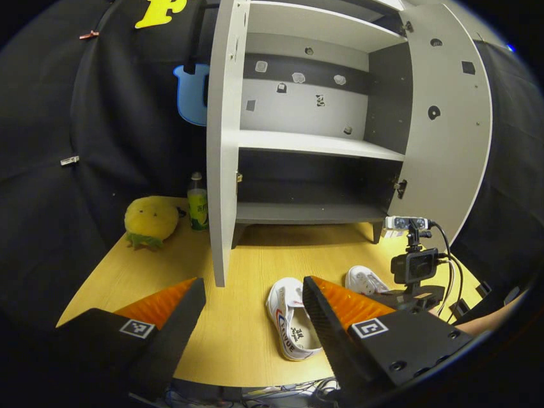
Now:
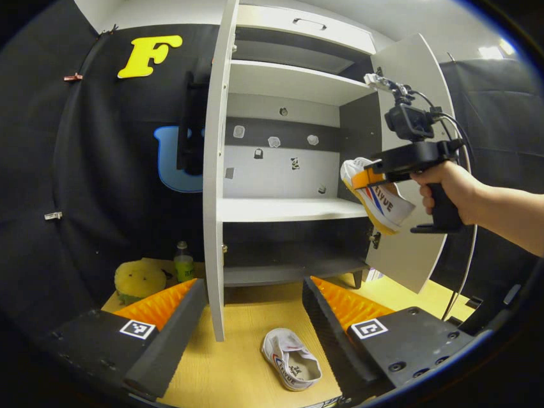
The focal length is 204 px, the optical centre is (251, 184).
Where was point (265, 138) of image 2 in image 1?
[289, 74]
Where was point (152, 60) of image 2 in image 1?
[170, 10]
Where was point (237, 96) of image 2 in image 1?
[258, 34]
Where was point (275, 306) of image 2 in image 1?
[288, 252]
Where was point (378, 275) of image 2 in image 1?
[398, 232]
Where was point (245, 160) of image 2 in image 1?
[267, 94]
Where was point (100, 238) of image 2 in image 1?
[118, 180]
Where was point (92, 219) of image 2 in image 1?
[110, 162]
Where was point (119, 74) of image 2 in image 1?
[136, 25]
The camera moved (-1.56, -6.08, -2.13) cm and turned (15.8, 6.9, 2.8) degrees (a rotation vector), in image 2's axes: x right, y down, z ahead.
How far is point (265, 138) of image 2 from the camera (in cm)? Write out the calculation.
Same point in image 1: (289, 74)
Lens distortion: too large to triangulate
Estimated depth ≈ 72.9 cm
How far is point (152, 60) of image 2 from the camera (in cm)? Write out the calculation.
Same point in image 1: (170, 10)
Lens distortion: too large to triangulate
Estimated depth ≈ 71.4 cm
